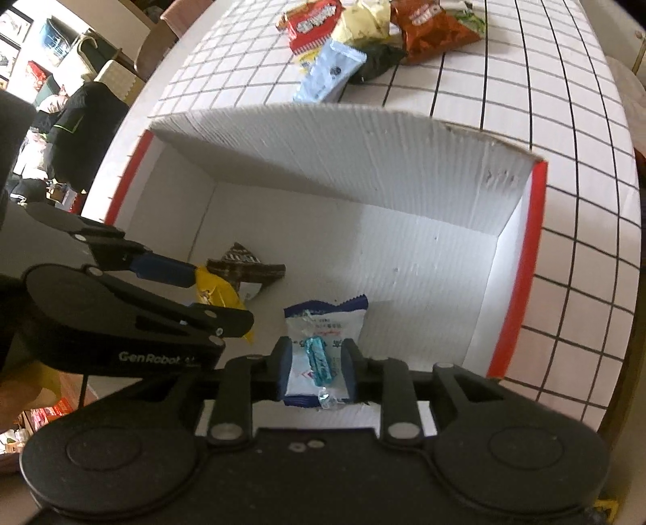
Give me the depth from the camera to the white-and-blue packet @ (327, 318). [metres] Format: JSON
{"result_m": 0.210}

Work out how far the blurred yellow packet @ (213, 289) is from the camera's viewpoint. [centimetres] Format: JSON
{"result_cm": 19.1}

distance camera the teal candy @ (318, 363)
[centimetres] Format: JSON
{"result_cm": 20.0}

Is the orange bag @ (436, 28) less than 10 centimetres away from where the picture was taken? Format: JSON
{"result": false}

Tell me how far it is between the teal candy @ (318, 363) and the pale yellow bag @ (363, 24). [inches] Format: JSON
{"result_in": 12.7}

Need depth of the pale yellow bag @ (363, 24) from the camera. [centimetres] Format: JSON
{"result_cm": 22.7}

